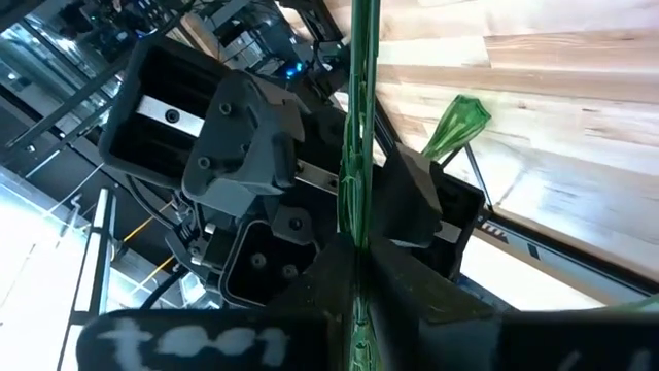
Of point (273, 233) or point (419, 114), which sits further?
point (419, 114)

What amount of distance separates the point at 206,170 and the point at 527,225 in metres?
0.652

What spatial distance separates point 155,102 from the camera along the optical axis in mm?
149

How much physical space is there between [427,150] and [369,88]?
0.420 m

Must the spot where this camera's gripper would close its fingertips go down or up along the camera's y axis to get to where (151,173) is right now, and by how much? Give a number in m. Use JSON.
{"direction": "up", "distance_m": 0.026}

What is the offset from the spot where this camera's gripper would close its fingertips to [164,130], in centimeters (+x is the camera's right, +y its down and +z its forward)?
(-8.8, -4.6, 4.5)

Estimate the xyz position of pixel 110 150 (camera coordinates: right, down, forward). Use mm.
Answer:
(-96, -16, 143)

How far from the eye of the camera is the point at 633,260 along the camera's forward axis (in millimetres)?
478

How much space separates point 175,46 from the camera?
153 mm

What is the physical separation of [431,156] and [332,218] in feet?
1.177

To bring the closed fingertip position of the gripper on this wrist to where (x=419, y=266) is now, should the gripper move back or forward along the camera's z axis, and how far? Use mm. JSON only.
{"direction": "back", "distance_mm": 31}

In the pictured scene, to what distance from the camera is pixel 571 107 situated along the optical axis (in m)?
0.368

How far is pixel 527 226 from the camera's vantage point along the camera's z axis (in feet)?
2.060

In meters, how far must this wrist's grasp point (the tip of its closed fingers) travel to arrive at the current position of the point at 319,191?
0.062

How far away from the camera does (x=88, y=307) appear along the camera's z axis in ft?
7.098

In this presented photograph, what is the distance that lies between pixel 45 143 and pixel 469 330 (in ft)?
16.889

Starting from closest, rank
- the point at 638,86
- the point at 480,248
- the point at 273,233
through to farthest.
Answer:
the point at 273,233
the point at 638,86
the point at 480,248

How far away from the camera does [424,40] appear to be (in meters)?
0.464

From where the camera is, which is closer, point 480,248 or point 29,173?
point 480,248

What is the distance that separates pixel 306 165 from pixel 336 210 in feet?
0.089

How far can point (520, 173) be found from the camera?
0.528 m

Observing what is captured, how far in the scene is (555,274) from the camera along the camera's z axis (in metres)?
0.373

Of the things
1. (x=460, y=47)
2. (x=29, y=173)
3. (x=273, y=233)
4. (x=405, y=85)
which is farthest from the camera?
(x=29, y=173)

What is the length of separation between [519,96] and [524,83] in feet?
0.074

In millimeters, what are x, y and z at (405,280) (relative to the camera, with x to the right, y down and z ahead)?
(16, 20, 71)

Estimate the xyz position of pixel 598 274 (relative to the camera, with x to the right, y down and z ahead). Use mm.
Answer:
(437, 140, 539)

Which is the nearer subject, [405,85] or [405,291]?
[405,291]
